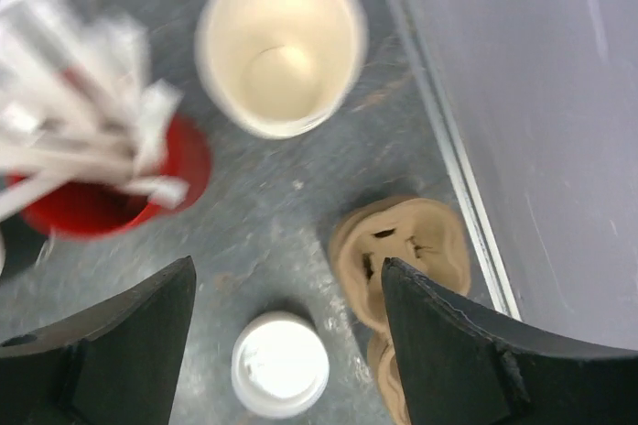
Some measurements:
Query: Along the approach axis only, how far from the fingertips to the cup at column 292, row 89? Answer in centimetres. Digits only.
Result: 21.0
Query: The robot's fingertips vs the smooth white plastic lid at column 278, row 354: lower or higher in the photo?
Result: higher
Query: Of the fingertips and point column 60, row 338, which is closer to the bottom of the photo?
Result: point column 60, row 338
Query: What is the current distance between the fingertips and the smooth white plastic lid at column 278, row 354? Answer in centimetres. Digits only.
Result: 24.5
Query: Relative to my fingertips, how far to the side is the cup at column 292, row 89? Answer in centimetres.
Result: 0.2 to the right
